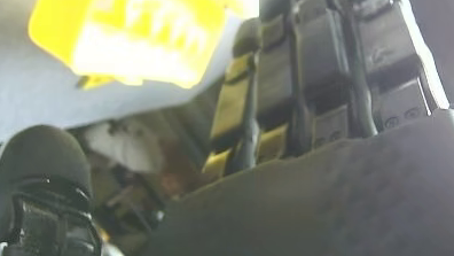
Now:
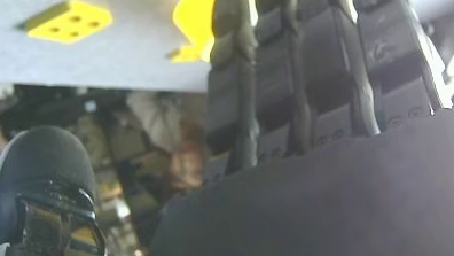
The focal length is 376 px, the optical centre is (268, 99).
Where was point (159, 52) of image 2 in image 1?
[65, 83]
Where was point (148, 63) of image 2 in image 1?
[58, 99]
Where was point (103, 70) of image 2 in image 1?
[8, 121]
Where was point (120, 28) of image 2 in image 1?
out of view
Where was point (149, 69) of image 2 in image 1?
[64, 105]
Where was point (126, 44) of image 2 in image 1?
[17, 85]
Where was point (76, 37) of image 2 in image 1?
out of view
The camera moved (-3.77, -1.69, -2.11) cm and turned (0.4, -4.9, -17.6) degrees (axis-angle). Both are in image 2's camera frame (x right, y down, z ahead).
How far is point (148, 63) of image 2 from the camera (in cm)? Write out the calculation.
Same point in image 1: (58, 99)
Lens distortion: small
Without the rotation = (58, 99) rotated by (-0.4, 4.9, 17.6) degrees = (107, 45)
Disparity in x = 107 - 148 = -41 px
Pixels from centre = 107 - 268 = -161 px
Depth = (focal length * move right - pixels from centre * move ahead) / disparity = (376 * (-3.77) - (-161) * (-2.11)) / (-41) = (-1417.52 - 339.71) / (-41) = -1757.23 / (-41) = 42.9 cm
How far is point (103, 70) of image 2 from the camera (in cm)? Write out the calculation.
Same point in image 1: (8, 121)
Lens distortion: small
Without the rotation = (8, 121) rotated by (-0.4, 4.9, 17.6) degrees = (57, 52)
Disparity in x = 57 - 103 = -46 px
Pixels from centre = 57 - 268 = -211 px
Depth = (focal length * move right - pixels from centre * move ahead) / disparity = (376 * (-3.77) - (-211) * (-2.11)) / (-46) = (-1417.52 - 445.21) / (-46) = -1862.73 / (-46) = 40.5 cm
